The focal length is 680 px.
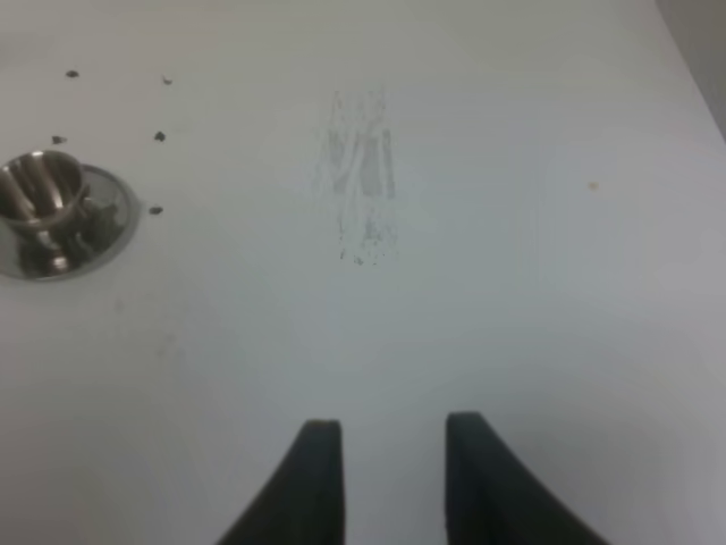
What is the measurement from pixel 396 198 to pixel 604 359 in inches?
6.62

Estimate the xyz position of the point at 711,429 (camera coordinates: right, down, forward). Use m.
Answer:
(0.185, 0.080, 0.363)

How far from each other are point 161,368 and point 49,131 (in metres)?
0.228

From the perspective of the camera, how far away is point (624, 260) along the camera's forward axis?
1.407 feet

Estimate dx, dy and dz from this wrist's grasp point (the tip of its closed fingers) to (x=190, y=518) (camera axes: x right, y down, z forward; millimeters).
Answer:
(-88, 88, 220)

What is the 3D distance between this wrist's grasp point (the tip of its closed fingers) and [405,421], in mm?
253

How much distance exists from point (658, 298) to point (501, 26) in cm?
27.8

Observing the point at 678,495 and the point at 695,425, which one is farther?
the point at 695,425

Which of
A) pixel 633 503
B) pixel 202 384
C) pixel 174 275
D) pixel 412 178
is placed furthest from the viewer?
pixel 412 178

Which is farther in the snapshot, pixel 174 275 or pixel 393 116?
pixel 393 116

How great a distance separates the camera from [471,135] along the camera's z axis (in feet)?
1.628

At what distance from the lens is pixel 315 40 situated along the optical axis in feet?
1.857

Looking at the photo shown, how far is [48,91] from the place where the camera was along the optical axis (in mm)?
531

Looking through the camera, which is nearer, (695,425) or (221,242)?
(695,425)

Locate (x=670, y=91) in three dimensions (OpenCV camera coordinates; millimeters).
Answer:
(234, -140, 521)

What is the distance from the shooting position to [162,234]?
447mm

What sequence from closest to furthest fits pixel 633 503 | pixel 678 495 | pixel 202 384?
1. pixel 678 495
2. pixel 633 503
3. pixel 202 384

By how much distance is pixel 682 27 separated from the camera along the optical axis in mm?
562

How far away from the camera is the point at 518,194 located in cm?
46.2

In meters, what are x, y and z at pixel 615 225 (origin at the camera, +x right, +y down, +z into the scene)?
(0.165, -0.034, 0.446)

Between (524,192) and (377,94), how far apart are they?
0.467 ft

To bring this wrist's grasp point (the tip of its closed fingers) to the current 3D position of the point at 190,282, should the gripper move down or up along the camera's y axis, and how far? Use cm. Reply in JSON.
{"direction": "up", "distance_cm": 2.8}

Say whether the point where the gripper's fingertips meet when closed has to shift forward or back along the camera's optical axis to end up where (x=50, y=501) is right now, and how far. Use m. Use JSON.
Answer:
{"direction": "back", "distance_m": 0.030}

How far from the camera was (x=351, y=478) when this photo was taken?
0.349 meters

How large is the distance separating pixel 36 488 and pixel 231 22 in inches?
15.85

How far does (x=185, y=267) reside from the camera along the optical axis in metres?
0.431

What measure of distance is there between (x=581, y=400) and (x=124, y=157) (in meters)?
0.345
